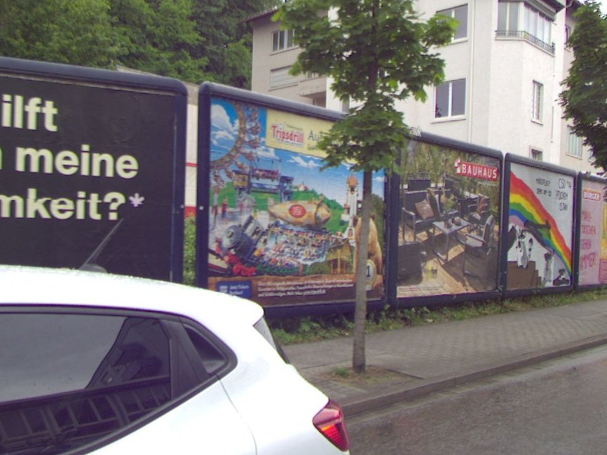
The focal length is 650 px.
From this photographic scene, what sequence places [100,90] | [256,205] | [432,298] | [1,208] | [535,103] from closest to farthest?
[1,208], [100,90], [256,205], [432,298], [535,103]

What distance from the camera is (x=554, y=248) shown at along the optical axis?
15403mm

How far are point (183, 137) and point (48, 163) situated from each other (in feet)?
5.27

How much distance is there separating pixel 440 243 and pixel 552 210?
4.73 meters

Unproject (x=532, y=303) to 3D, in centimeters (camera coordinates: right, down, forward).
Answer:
(481, 156, 1452)

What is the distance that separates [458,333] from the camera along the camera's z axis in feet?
33.1

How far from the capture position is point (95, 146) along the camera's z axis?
720 cm

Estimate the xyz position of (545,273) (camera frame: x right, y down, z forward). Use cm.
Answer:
(527, 99, 1509)

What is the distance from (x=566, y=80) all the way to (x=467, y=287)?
15.9ft

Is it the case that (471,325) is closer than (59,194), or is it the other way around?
(59,194)

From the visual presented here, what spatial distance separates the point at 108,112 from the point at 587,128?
10.1 meters

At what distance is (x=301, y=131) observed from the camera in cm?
906

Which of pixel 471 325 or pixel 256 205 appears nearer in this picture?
pixel 256 205

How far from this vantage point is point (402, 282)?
1085 centimetres

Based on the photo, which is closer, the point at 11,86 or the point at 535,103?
the point at 11,86

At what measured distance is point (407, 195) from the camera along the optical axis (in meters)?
10.9

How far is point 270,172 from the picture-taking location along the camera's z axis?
8.58 m

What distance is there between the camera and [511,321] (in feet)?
38.3

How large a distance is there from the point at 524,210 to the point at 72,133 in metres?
10.1

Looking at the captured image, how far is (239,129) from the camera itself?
8.20m

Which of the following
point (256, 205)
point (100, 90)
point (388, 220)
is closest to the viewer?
point (100, 90)

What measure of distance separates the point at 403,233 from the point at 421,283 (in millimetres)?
991

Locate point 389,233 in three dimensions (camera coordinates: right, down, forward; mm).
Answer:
(1309, 83, 10391)
